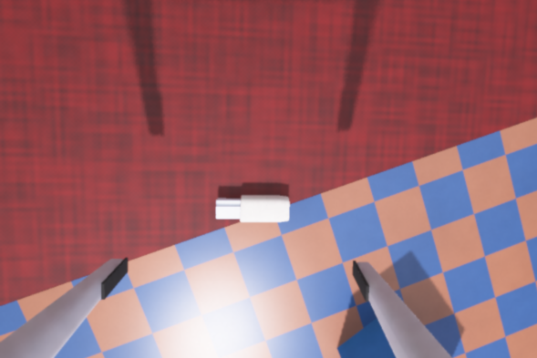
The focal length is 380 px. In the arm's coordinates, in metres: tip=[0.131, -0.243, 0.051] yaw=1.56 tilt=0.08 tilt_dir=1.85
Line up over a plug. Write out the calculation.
Plug: at (254, 209)
Spot straight below the gripper: (241, 218)
Gap right in the picture ≈ 0.007 m
Gap up in the picture ≈ 0.010 m
Picture right, in the arm's axes = (cos(yaw), sin(yaw)) = (cos(1.56), sin(1.56)) = (0.011, 1.000)
Picture up, in the arm's axes = (-sin(yaw), cos(yaw)) = (-1.000, 0.011)
Move = gap right × picture right + gap up × picture up = 0.007 × (0.011, 1.000) + 0.010 × (-1.000, 0.011) = (-0.010, 0.007) m
New position = tip + move = (0.131, -0.243) + (-0.010, 0.007) = (0.121, -0.236) m
Distance to move = √((-0.010)² + 0.007²) = 0.012 m
Lined up to begin with (within 0.02 m)? 0.012 < 0.02, so yes
